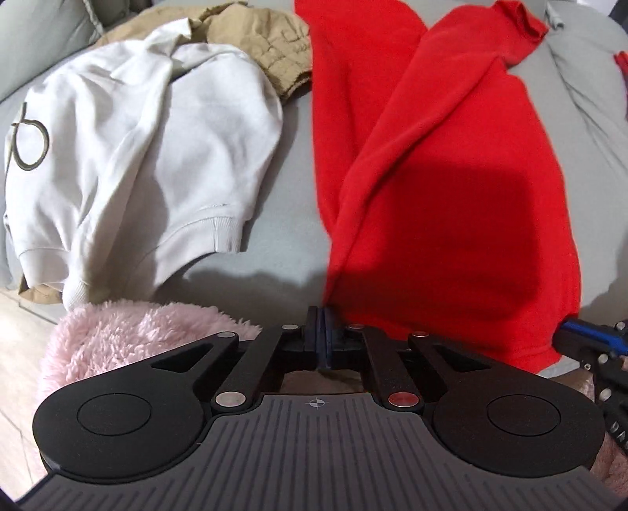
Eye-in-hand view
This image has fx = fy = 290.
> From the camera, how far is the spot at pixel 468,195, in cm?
17.5 centimeters
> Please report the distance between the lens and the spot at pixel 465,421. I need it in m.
0.051 meters
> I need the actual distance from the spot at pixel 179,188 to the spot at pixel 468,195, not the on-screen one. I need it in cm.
18.2 centimeters
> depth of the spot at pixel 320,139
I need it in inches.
7.4 inches
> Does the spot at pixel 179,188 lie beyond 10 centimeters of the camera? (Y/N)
Y
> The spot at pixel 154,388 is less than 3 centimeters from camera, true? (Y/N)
N
